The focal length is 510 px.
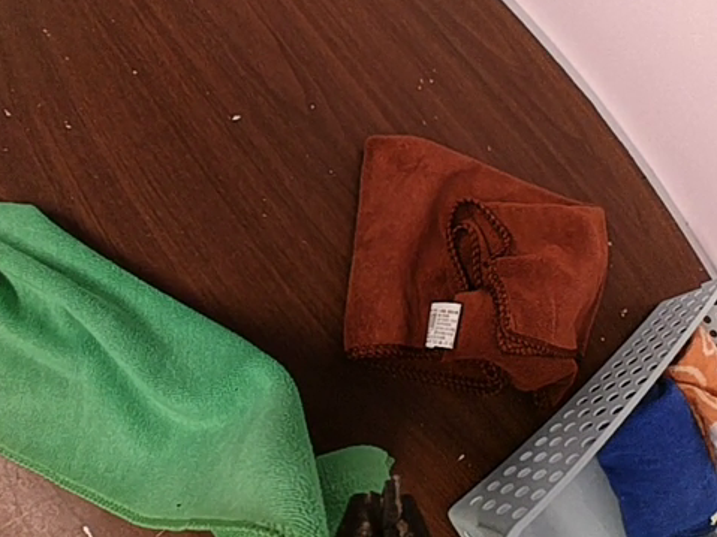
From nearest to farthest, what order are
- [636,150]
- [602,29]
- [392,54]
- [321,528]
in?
[321,528], [392,54], [602,29], [636,150]

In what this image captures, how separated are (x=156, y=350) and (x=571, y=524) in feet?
0.99

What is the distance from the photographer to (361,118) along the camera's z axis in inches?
13.60

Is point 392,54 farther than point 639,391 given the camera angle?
Yes

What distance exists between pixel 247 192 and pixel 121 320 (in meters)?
0.11

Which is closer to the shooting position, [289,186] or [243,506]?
[243,506]

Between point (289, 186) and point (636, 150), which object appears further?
point (636, 150)

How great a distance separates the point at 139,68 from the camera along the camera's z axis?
0.30 m

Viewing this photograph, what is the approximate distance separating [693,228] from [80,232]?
535mm

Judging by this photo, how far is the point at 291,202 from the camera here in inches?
12.45

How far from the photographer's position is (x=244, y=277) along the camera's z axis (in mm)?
297

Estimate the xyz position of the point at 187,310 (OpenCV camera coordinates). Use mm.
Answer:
(-93, 23, 267)

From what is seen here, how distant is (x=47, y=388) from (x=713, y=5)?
54.3 centimetres

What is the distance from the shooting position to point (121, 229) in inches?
11.04

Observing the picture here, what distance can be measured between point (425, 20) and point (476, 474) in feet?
1.16

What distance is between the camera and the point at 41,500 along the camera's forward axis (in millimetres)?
230

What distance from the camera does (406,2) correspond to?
1.271 ft

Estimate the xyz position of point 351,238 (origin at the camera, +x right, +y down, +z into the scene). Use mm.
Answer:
(-5, -19, 323)

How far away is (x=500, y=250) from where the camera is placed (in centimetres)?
30.6

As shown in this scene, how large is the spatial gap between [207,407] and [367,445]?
10.1cm

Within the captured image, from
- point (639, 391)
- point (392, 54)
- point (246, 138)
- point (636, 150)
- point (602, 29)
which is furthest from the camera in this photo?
point (636, 150)

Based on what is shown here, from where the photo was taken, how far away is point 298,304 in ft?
0.99

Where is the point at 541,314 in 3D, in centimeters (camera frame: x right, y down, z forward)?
(10.0, 2.6, 26.5)
